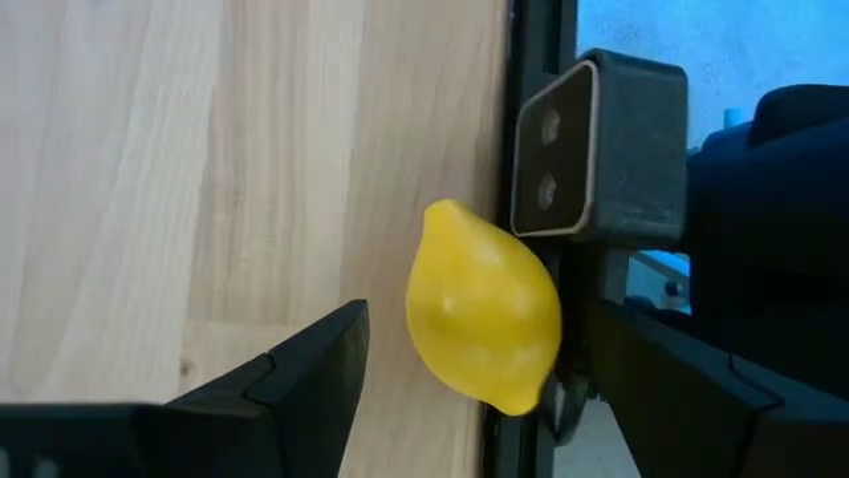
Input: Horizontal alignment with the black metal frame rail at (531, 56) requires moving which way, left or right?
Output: Right.
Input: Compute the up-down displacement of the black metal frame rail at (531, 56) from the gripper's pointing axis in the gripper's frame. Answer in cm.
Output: Up 6.6 centimeters.
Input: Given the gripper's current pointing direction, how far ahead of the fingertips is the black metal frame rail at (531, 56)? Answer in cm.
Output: About 6.8 centimeters.
